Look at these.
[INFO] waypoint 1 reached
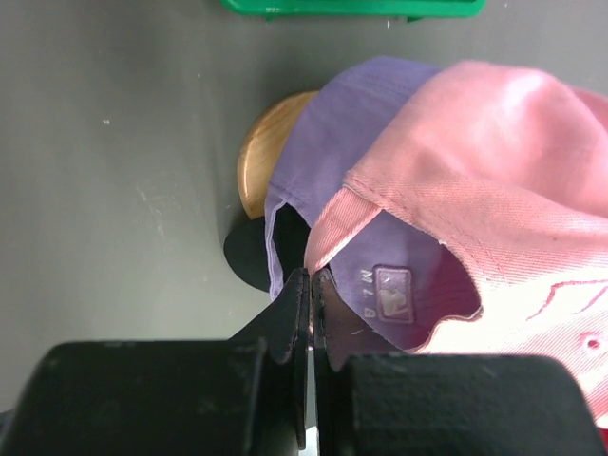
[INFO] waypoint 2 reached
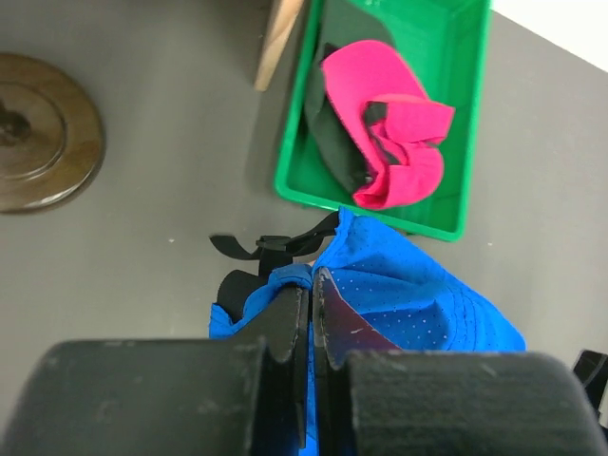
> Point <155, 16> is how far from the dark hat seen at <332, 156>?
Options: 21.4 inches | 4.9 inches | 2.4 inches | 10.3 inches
10.3 inches
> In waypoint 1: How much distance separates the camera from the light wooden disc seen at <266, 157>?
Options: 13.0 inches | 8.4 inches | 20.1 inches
13.0 inches
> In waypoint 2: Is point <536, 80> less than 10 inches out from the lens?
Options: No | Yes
No
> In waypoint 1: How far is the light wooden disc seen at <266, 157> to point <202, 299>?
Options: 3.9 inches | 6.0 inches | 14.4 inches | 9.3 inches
6.0 inches
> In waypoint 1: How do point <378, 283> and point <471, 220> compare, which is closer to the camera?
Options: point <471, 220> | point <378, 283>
point <471, 220>
